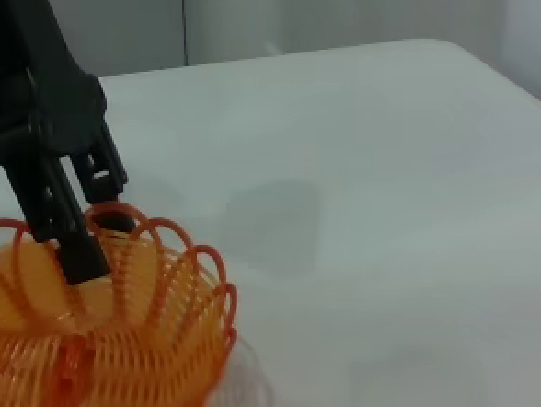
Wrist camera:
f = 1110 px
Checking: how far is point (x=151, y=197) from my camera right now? 63.2 centimetres
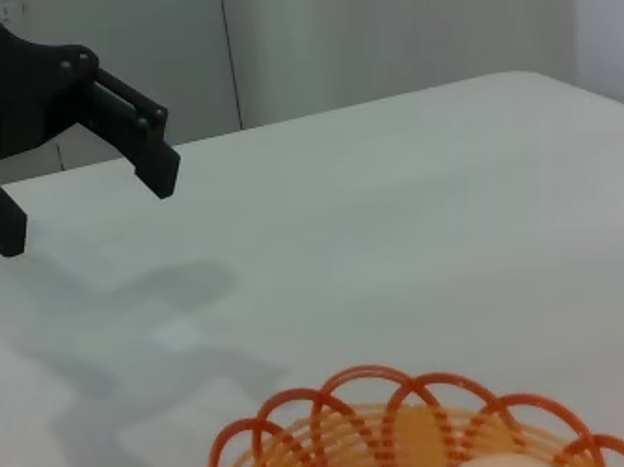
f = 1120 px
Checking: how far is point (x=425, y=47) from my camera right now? 150.5 centimetres
